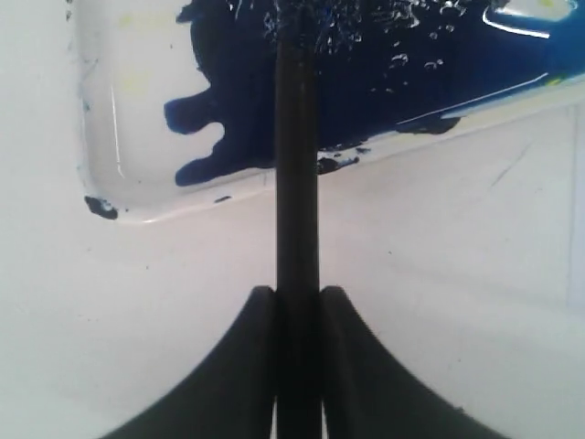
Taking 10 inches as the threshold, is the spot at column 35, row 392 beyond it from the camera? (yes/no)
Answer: No.
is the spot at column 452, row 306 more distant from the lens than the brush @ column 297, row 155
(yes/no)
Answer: Yes.
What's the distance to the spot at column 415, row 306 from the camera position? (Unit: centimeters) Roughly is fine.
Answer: 17 centimeters.
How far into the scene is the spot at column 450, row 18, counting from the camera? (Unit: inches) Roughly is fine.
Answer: 8 inches.
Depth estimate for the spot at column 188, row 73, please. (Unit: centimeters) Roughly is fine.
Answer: 22 centimeters.
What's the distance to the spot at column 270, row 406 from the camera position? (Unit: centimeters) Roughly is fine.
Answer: 10 centimeters.
